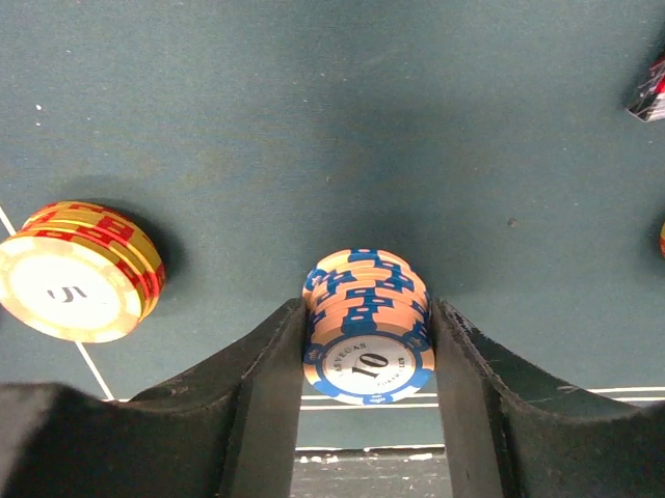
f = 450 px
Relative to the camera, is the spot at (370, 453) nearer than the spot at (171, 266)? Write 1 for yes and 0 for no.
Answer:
0
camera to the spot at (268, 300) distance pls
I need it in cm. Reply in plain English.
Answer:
I'd estimate 15.7 centimeters.
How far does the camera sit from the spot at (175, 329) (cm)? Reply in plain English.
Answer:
Estimated at 16.8 centimeters.
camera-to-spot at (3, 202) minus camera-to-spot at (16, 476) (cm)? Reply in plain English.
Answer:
Depth difference is 10.4 centimeters.
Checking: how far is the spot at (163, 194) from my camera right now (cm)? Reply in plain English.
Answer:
That's 13.4 centimeters.
